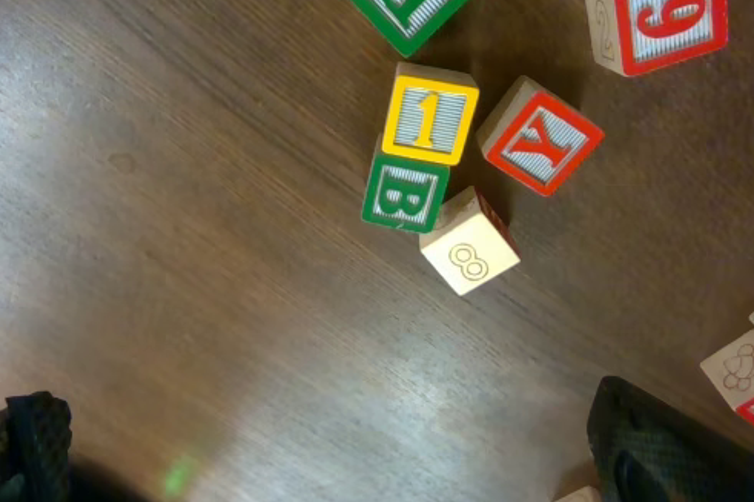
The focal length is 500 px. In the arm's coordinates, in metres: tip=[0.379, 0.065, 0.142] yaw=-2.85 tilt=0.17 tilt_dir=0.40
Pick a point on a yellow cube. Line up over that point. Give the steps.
Yellow cube: at (433, 94)
Spot straight below the gripper: (361, 189)
Error right in the picture ≈ 0.024 m
Error up in the picture ≈ 0.040 m
Picture right, in the arm's axes = (cos(yaw), sin(yaw)) = (cos(-2.85), sin(-2.85)) = (-0.958, -0.287)
Picture up, in the arm's axes = (-sin(yaw), cos(yaw)) = (0.287, -0.958)
Move = error right × picture right + error up × picture up = 0.024 × (-0.958, -0.287) + 0.040 × (0.287, -0.958) = (-0.012, -0.045) m
Goal = tip + move = (0.379, 0.065) + (-0.012, -0.045) = (0.367, 0.020) m
Distance to move = √((-0.012)² + (-0.045)²) = 0.047 m
Already lined up (within 0.02 m)? 0.047 ≥ 0.02, so no
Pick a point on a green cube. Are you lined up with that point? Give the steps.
Green cube: at (407, 181)
Spot straight below the gripper: (361, 189)
Error right in the picture ≈ 0.017 m
Error up in the picture ≈ 0.005 m
Picture right, in the arm's axes = (cos(yaw), sin(yaw)) = (cos(-2.85), sin(-2.85)) = (-0.958, -0.287)
Picture up, in the arm's axes = (-sin(yaw), cos(yaw)) = (0.287, -0.958)
Move = error right × picture right + error up × picture up = 0.017 × (-0.958, -0.287) + 0.005 × (0.287, -0.958) = (-0.015, -0.010) m
Goal = tip + move = (0.379, 0.065) + (-0.015, -0.010) = (0.364, 0.055) m
Distance to move = √((-0.015)² + (-0.010)²) = 0.018 m
Lined up (within 0.02 m)? 0.018 < 0.02, so yes
